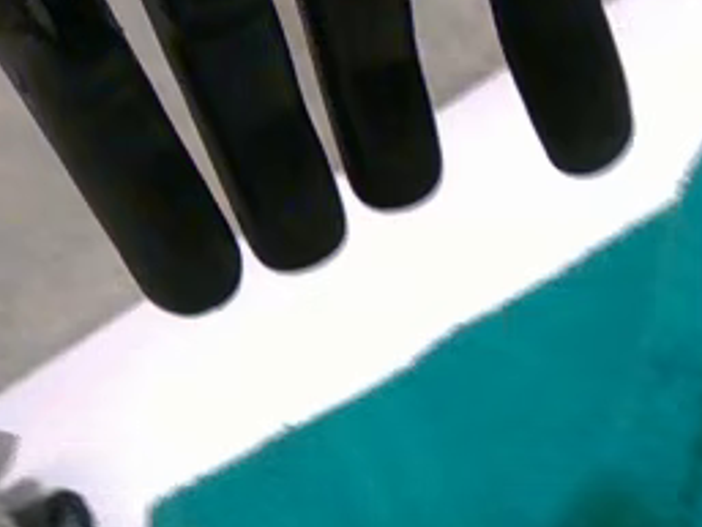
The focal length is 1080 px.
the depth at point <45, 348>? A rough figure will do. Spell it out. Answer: sixty-seven centimetres
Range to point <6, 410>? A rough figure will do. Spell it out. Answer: sixty-three centimetres
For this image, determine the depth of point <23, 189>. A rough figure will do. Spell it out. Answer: sixty-six centimetres
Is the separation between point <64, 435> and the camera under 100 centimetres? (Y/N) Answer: Y
